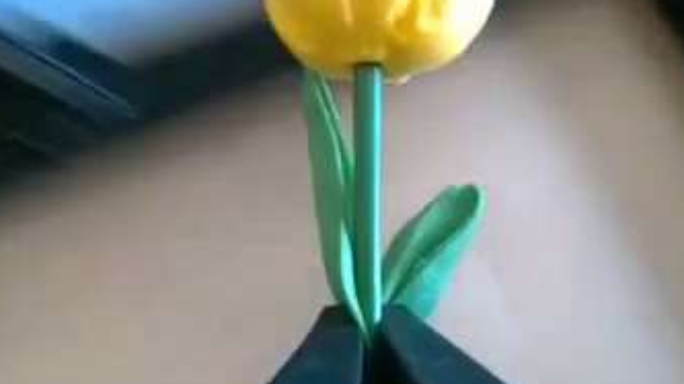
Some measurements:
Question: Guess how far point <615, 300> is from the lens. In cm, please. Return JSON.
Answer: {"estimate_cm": 14.9}

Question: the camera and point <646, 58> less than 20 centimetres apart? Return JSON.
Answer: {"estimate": true}

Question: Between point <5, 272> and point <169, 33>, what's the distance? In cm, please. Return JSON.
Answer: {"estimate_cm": 6.7}

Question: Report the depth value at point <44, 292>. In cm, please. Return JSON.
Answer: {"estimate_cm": 14.3}

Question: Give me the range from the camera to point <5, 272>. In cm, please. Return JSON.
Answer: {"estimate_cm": 14.4}

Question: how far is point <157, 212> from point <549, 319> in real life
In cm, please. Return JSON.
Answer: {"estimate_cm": 9.1}

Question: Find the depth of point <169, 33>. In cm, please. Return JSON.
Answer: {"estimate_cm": 15.9}

